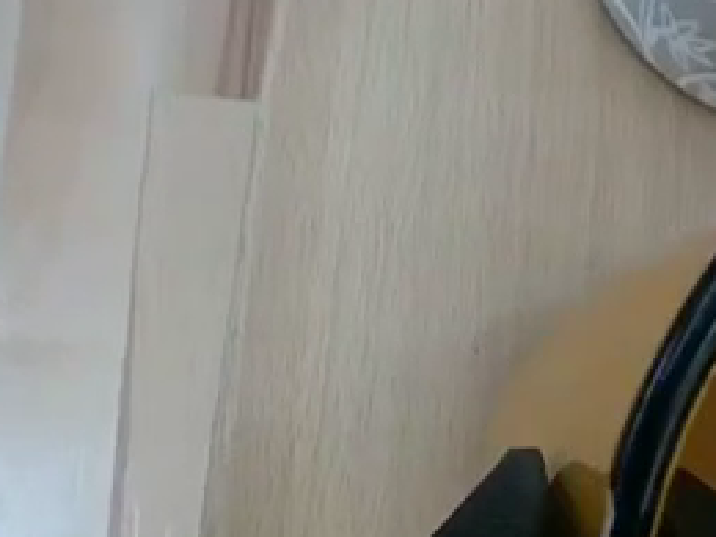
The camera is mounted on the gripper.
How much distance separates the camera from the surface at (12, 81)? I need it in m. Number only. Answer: 0.326
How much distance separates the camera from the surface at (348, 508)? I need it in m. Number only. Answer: 0.159
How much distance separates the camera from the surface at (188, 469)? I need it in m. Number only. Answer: 0.302
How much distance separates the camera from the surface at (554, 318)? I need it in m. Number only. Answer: 0.175
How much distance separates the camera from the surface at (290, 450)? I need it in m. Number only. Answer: 0.161
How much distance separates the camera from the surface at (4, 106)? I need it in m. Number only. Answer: 0.324
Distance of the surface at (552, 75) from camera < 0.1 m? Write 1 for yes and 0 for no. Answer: 0
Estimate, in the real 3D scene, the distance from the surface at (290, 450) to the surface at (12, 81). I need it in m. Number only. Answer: 0.217
